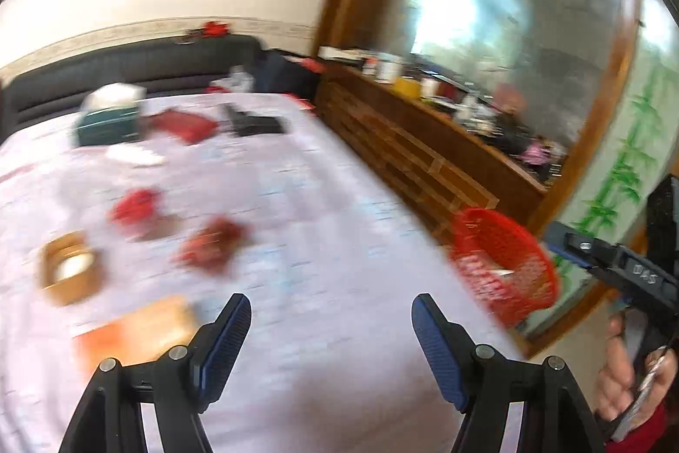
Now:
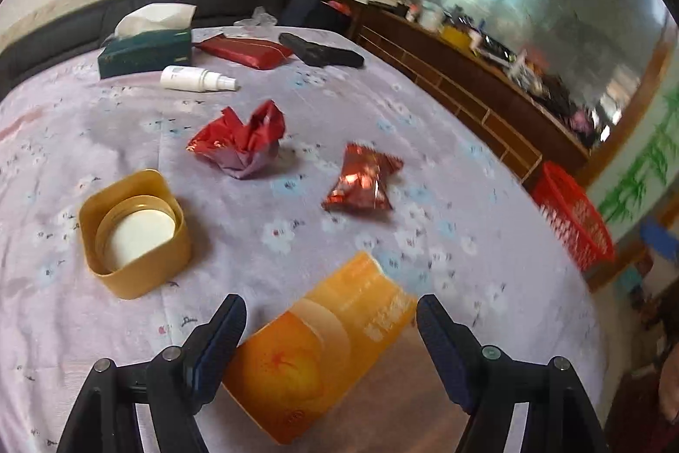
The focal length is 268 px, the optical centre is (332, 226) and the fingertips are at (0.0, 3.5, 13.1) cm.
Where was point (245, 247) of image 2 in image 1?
[122, 286]
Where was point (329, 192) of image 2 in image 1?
[181, 253]
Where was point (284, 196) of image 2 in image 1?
[158, 254]
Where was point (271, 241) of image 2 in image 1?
[138, 284]
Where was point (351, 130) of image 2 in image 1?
[234, 199]
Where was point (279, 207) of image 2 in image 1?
[151, 262]
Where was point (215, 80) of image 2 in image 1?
[148, 156]
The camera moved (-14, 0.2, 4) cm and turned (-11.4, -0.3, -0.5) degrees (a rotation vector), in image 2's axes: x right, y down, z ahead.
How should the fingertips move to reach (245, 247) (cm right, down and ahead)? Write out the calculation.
In image 1: (122, 286)
Lens distortion: too large to triangulate
Depth ≈ 15.9 cm
Right of the camera = (x − centre x) × depth ÷ focal length = (245 − 332) × 15.9 ÷ 268 = -5.2 cm
Down from the camera = (y − centre y) × depth ÷ focal length = (247 − 226) × 15.9 ÷ 268 = 1.2 cm
Offset = (right, down, depth) − fingertips = (-5.2, 1.2, 15.9) − (0.0, 3.5, 13.1) = (-5.2, -2.3, 2.8) cm
Between the fingers? no
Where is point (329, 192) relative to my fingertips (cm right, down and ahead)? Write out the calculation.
In image 1: (181, 253)
Lens distortion: too large to triangulate
Depth ≈ 18.7 cm
Right of the camera = (x − centre x) × depth ÷ focal length = (329 − 332) × 18.7 ÷ 268 = -0.2 cm
Down from the camera = (y − centre y) × depth ÷ focal length = (192 − 226) × 18.7 ÷ 268 = -2.4 cm
Offset = (right, down, depth) − fingertips = (-0.2, -2.4, 18.7) − (0.0, 3.5, 13.1) = (-0.2, -5.9, 5.6) cm
Between the fingers? no
